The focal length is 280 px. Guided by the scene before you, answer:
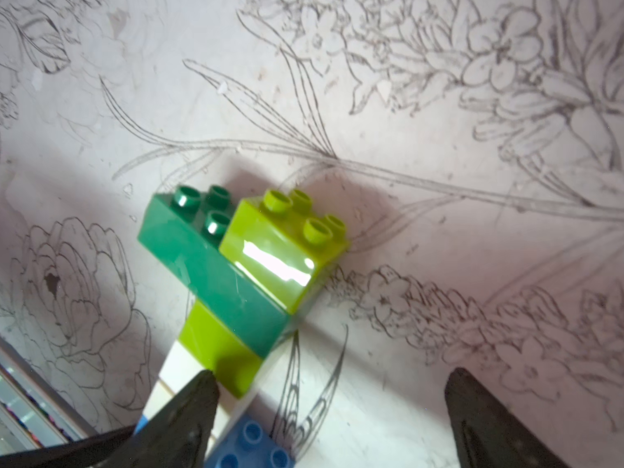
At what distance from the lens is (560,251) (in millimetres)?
81

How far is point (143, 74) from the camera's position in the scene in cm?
13.8

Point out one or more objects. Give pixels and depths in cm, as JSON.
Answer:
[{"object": "lime brick", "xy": [286, 246], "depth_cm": 8.4}]

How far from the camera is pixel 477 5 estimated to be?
0.081m

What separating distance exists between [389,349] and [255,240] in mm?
65

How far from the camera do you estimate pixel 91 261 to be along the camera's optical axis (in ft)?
0.567

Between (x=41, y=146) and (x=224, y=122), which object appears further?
(x=41, y=146)

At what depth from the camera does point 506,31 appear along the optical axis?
79mm

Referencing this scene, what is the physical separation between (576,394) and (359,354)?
0.072m

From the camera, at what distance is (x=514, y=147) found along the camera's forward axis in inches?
3.22

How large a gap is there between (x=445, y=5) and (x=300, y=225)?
0.080 metres

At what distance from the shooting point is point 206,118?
127 millimetres

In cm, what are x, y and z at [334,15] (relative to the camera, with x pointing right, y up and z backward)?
(0.9, 7.3, -9.8)

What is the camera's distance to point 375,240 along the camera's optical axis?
104mm

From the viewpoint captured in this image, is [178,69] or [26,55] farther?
[26,55]

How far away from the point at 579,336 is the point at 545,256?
26 millimetres

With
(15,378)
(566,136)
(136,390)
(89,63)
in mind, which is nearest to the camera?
(566,136)

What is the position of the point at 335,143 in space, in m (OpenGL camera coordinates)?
(0.009, 0.032, -0.105)
